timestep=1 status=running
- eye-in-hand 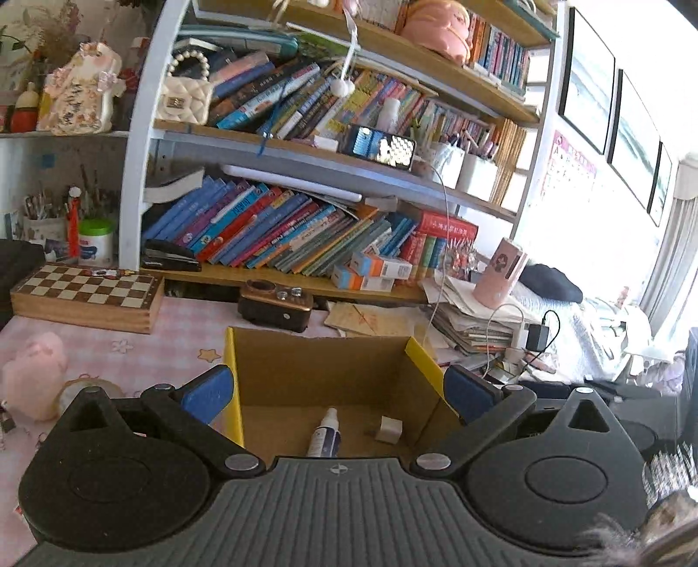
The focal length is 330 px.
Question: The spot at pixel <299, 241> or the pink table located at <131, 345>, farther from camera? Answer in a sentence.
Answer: The spot at pixel <299, 241>, it's more distant.

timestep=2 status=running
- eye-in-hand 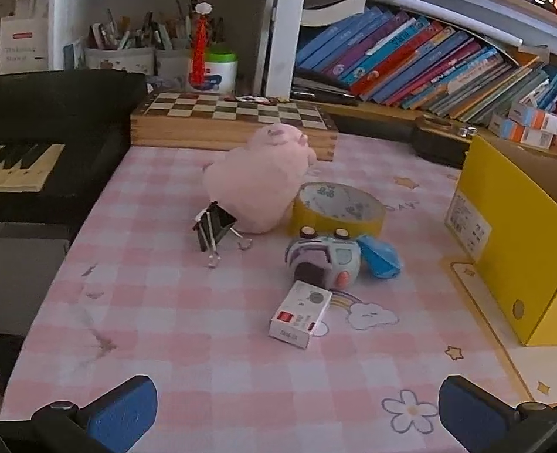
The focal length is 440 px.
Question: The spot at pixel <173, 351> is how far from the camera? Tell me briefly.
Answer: 284 mm from the camera.

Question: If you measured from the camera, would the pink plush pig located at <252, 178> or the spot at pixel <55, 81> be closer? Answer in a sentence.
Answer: The pink plush pig located at <252, 178> is closest.

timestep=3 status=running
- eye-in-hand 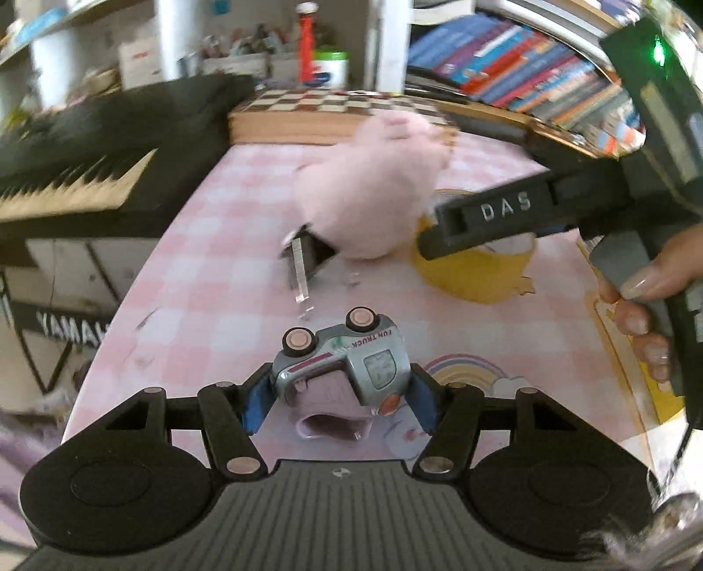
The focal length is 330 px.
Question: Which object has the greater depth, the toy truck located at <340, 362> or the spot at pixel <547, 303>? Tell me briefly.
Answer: Probably the spot at pixel <547, 303>.

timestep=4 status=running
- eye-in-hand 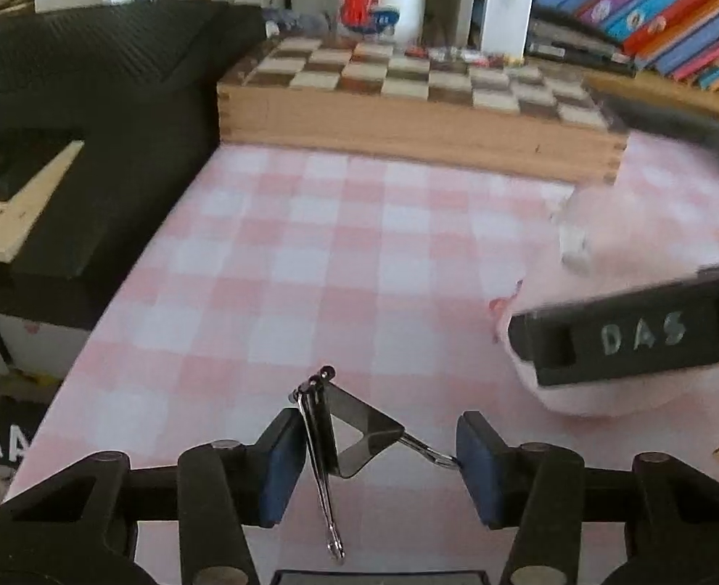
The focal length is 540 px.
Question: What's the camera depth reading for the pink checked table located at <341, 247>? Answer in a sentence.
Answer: It's about 285 mm away.

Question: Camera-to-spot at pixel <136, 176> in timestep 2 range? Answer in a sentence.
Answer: It's about 502 mm away.

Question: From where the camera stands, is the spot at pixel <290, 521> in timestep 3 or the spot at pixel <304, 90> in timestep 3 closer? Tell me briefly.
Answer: Closer: the spot at pixel <290, 521> in timestep 3

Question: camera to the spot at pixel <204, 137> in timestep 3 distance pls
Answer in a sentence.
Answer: Its depth is about 332 mm.

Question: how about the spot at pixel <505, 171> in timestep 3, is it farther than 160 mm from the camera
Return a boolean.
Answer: True

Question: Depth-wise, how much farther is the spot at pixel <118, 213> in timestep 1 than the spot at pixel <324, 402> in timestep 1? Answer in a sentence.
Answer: That's about 244 mm.

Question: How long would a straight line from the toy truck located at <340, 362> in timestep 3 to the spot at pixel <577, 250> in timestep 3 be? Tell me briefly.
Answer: 296 mm or so.

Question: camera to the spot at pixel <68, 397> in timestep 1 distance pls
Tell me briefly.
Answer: Around 248 mm.

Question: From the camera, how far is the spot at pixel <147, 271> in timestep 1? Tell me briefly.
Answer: Maybe 571 mm.

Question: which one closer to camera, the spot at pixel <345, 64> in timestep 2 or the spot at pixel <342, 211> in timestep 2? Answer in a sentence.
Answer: I'd say the spot at pixel <342, 211> in timestep 2.

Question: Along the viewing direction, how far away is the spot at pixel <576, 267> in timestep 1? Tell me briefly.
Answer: 1460 mm.

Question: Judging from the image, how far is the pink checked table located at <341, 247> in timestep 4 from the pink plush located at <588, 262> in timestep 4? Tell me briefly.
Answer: About 148 mm apart.

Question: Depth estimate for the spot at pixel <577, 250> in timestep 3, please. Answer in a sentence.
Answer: Its depth is about 272 mm.

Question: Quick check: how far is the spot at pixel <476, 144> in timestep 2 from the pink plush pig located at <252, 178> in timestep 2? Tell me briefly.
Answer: Close to 251 mm.

